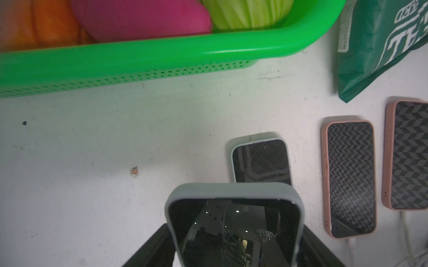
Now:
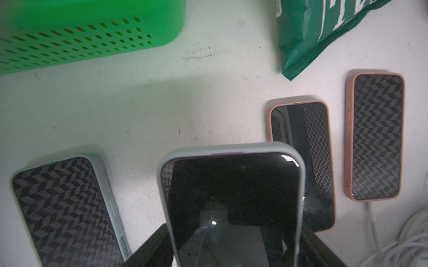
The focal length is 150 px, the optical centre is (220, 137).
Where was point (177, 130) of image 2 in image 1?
[248, 137]
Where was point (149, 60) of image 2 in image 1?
[230, 78]
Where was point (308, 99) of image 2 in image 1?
[357, 119]
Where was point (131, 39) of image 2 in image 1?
[230, 63]
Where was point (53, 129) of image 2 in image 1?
[151, 129]
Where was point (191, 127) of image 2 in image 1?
[259, 136]
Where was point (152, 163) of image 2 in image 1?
[226, 163]
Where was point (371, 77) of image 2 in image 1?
[408, 105]
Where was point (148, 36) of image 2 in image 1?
[244, 62]
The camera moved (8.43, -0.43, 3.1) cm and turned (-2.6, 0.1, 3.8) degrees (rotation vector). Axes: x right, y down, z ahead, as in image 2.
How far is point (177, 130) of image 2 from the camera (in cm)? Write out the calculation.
In image 1: (248, 137)
Lens distortion: small
With the camera's turn undone = (248, 137) rotated by (2.6, -0.1, -3.8) degrees = (247, 128)
Disparity in x = 247 − 177 = 70 px
Pixels from centre = 247 − 220 = 27 px
Depth = (focal length × move right − pixels from centre × move ahead) ÷ disparity = (150 × 8.43 − 27 × 3.1) ÷ 70 = (1264.5 − 83.7) ÷ 70 = 1180.8 ÷ 70 = 16.9 cm
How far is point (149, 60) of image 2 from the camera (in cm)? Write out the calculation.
In image 1: (230, 78)
Lens distortion: small
With the camera's turn undone = (230, 78) rotated by (2.6, -0.1, -3.8) degrees = (226, 69)
Disparity in x = 226 − 149 = 77 px
Pixels from centre = 226 − 220 = 6 px
Depth = (focal length × move right − pixels from centre × move ahead) ÷ disparity = (150 × 8.43 − 6 × 3.1) ÷ 77 = (1264.5 − 18.6) ÷ 77 = 1245.9 ÷ 77 = 16.2 cm
